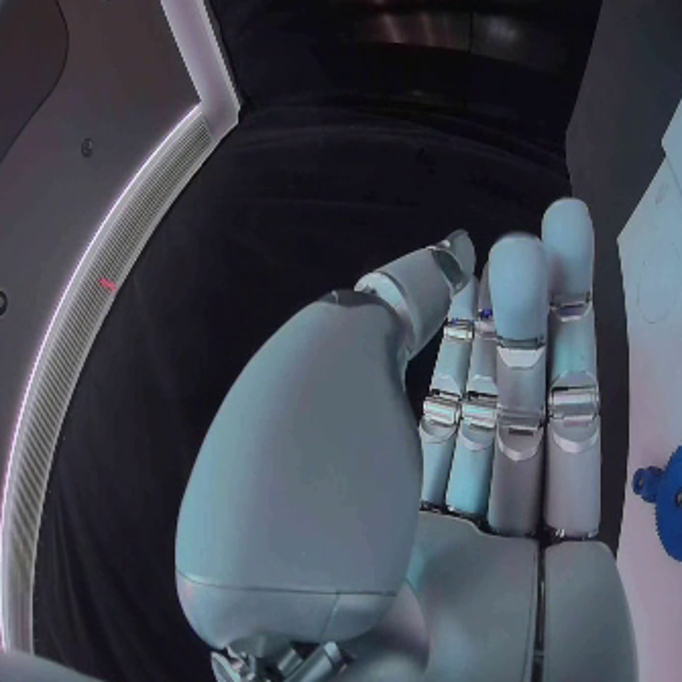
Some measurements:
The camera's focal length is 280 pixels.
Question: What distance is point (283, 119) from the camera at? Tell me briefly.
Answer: Somewhere near 124.2 cm.

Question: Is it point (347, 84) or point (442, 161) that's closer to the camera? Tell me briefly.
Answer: It looks like point (442, 161) is nearer.

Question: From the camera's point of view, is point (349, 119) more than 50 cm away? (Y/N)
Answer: Y

